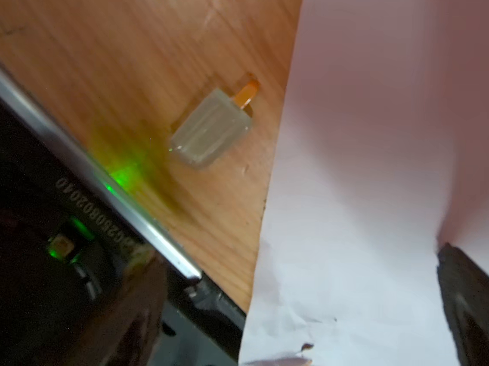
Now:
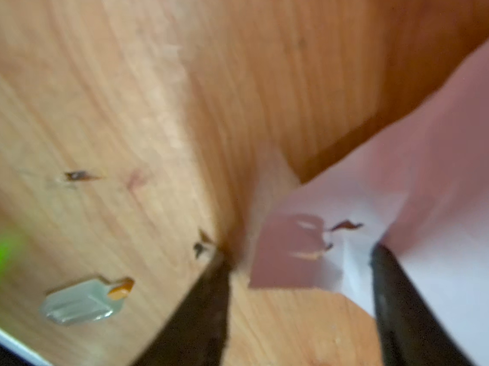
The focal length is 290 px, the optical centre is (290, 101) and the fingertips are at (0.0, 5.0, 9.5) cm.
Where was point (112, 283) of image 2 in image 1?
[236, 91]
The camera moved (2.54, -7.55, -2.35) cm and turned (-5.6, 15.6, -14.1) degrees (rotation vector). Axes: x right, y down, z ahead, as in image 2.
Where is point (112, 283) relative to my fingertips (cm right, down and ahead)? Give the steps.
Match in image 1: (236, 91)
Lens distortion: small
With the camera's turn undone = (236, 91) rotated by (5.6, -15.6, 14.1) degrees = (156, 36)
Shift in y = 36 - 283 = -247 px
Pixels from centre = 36 - 101 = -65 px
Depth = (focal length * move down - pixels from centre * move ahead) / shift = (290 * (-7.55) - (-65) * (-2.35)) / (-247) = (-2189.5 - 152.75) / (-247) = -2342.25 / (-247) = 9.5 cm
Right of the camera ≈ -5.8 cm
Down from the camera ≈ 5.6 cm
Offset = (right, down, depth) - fingertips = (-5.8, 5.6, 9.5) - (0.0, 5.0, 9.5) = (-5.8, 0.6, 0.0) cm
Between the fingers? no
